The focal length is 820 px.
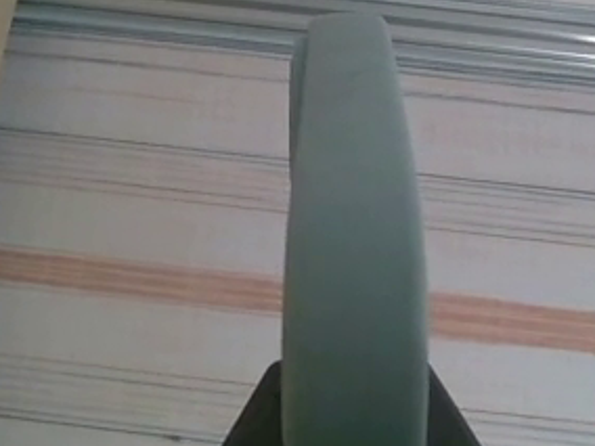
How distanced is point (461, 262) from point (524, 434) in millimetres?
146

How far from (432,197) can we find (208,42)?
24.9 centimetres

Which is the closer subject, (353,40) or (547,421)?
(353,40)

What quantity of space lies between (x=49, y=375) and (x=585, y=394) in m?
0.441

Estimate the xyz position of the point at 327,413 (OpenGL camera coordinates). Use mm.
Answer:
(3, -16, -73)

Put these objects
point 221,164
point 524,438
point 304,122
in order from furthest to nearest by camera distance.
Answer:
point 221,164 > point 524,438 > point 304,122

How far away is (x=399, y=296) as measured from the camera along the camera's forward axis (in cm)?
7.4

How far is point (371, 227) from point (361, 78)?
0.072 ft

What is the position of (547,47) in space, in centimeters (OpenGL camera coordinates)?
(22.7, 15.9, -71.6)

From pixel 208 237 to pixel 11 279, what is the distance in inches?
6.69

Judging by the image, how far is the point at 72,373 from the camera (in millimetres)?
699

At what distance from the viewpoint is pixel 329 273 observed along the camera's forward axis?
0.075 m

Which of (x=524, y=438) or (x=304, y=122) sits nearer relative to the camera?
(x=304, y=122)

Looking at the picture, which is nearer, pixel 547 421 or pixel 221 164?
pixel 547 421

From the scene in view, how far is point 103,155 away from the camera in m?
0.731

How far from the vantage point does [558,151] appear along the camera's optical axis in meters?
0.719

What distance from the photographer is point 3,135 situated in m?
0.737

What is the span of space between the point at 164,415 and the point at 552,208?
37.0cm

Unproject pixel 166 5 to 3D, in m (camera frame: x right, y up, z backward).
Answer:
(-0.120, 0.199, -0.735)

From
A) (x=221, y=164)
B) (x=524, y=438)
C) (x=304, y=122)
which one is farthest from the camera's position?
(x=221, y=164)

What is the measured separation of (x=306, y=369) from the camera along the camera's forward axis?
0.241 feet

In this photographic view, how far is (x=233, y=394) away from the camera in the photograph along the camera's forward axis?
0.698 meters

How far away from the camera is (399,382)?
0.073 m
